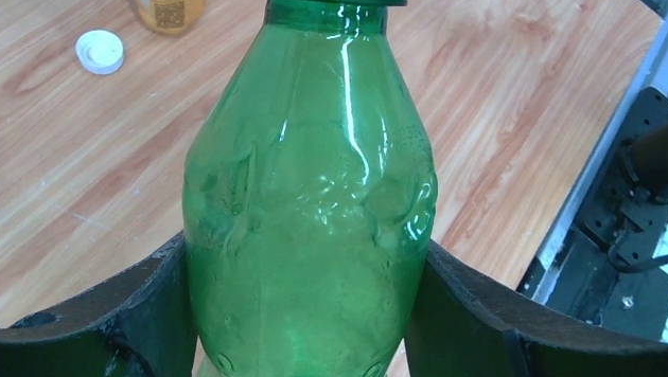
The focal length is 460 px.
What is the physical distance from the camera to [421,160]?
0.340ft

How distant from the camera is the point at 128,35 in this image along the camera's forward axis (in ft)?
1.08

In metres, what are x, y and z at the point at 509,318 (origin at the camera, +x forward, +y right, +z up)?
(0.081, 0.030, -0.022)

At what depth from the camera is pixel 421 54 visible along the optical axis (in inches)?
16.16

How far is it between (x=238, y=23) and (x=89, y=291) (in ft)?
1.03

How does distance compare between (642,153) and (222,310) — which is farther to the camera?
(642,153)

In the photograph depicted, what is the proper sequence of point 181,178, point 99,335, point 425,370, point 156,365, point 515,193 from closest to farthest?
1. point 99,335
2. point 156,365
3. point 425,370
4. point 181,178
5. point 515,193

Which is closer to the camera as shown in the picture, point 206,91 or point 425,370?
point 425,370

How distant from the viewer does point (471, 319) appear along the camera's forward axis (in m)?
0.09

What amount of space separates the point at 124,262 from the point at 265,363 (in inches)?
8.19

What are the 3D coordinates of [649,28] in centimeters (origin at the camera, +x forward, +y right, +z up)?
(53.0, 35.6, 18.2)

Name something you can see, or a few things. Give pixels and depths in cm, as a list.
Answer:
- bottle [308, 185]: 9.3 cm
- loose white cap [100, 52]: 30.8 cm

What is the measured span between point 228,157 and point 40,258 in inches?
9.16

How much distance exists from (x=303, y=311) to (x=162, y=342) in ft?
0.10

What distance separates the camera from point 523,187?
394mm

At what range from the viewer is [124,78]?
0.32 meters

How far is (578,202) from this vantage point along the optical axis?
1.344 feet

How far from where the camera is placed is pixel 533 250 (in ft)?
1.24
